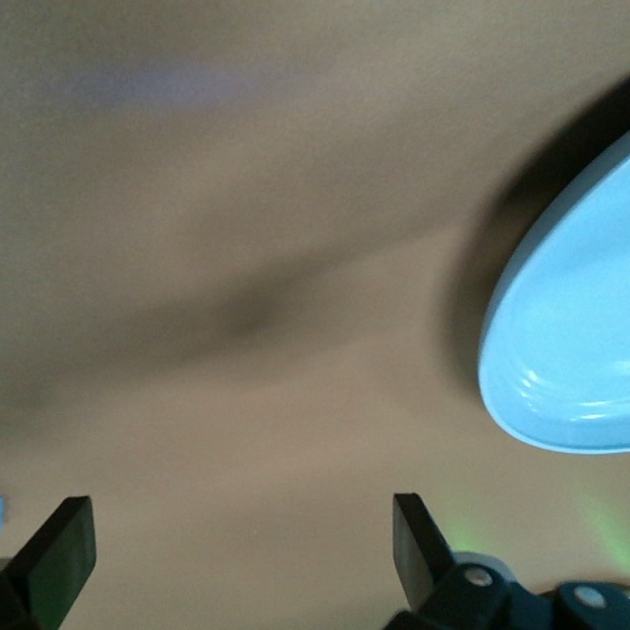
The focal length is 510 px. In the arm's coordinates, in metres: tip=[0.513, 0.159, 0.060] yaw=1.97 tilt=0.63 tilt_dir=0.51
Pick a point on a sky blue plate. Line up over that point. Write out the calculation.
Sky blue plate: pixel (588, 366)
Spot straight below the gripper: (238, 356)
Offset right in the picture ≈ 0.160 m
Offset up in the picture ≈ -0.021 m
Picture right, in the arm's axes = (cos(yaw), sin(yaw)) = (cos(1.97), sin(1.97)) = (-0.389, 0.921)
Picture up, in the arm's axes = (-sin(yaw), cos(yaw)) = (-0.921, -0.389)
Move = offset right * picture right + offset up * picture up = 0.160 * (-0.389, 0.921) + (-0.021) * (-0.921, -0.389) = (-0.043, 0.156) m
Target = tip + move = (0.513, 0.159) + (-0.043, 0.156) = (0.470, 0.315) m
Distance to move = sqrt((-0.043)^2 + 0.156^2) = 0.162 m
Lined up before the move (within 0.02 m)? 0.162 >= 0.02, so no
